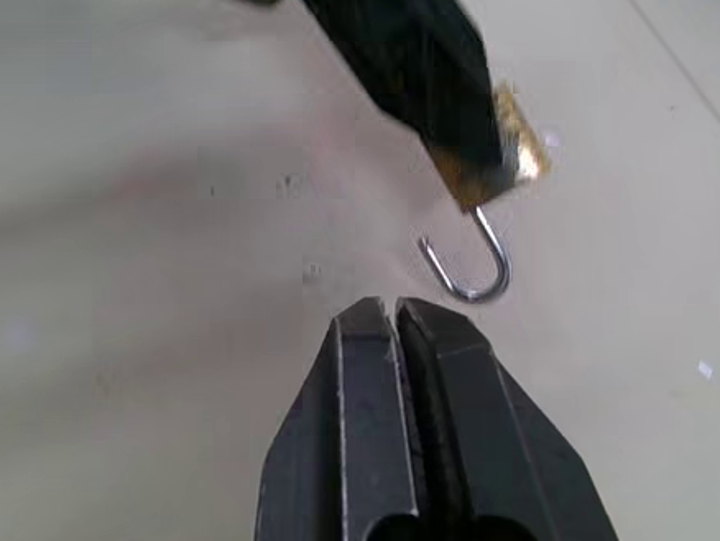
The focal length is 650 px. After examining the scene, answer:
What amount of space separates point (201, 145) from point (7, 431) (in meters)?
0.094

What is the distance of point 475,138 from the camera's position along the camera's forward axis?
142mm

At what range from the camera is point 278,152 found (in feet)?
0.639

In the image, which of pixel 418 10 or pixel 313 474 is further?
pixel 418 10

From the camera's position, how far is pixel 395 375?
0.241 feet

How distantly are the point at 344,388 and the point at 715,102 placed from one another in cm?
30.5

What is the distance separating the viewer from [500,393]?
7.1 centimetres

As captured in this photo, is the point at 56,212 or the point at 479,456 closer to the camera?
the point at 479,456

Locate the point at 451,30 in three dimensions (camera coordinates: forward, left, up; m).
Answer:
(0.130, -0.018, 0.047)

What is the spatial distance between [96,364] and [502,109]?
0.107m

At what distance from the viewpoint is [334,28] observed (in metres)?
0.132

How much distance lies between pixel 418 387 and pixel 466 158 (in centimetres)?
8.0

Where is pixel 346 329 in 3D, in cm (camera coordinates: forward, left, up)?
(8.0, 0.2, -0.7)

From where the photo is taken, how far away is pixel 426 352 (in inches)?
3.00

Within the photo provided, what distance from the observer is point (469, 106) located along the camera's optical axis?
0.138m

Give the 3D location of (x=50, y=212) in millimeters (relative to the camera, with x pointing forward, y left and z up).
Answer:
(160, 79, 15)

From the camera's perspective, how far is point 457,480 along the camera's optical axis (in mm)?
62

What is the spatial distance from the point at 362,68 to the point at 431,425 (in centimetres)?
8.8

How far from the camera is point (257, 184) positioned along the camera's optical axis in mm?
188

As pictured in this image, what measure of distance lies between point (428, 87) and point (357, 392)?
84 mm
